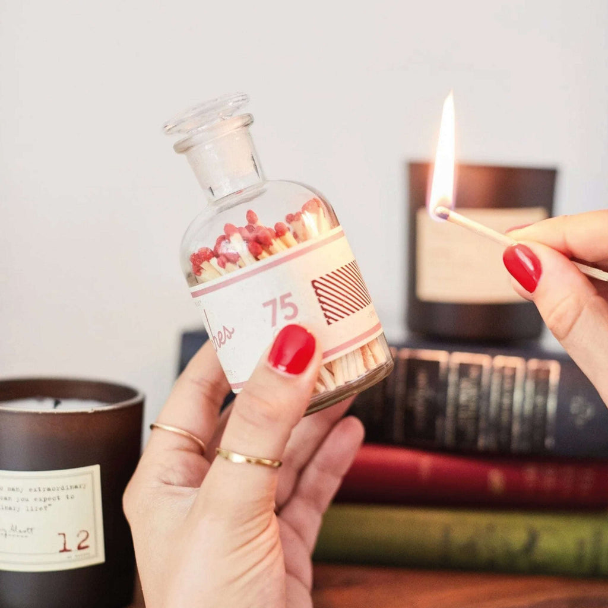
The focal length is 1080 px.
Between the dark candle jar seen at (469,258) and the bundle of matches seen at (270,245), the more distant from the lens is the dark candle jar.
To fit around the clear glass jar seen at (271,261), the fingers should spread 2.2 in.
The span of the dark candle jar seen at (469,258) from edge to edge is 3.3 in.
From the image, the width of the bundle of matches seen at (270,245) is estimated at 2.0 in.
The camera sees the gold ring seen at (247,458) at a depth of 13.9 in.
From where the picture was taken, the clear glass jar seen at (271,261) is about 14.1 in away.
